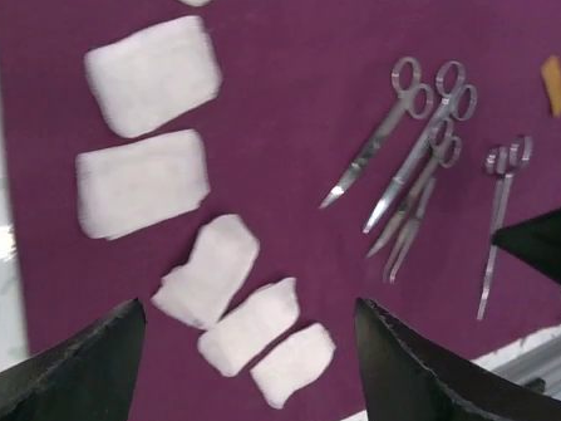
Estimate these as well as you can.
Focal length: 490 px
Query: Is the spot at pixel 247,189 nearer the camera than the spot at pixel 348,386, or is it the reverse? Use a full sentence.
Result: When the spot at pixel 247,189 and the spot at pixel 348,386 are compared by distance to the camera, the closer is the spot at pixel 247,189.
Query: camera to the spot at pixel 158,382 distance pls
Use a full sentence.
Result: The z-distance from the camera to the spot at pixel 158,382 is 31.6 centimeters.
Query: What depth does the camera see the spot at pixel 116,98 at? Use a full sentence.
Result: Looking through the camera, the spot at pixel 116,98 is about 25.7 centimeters away.
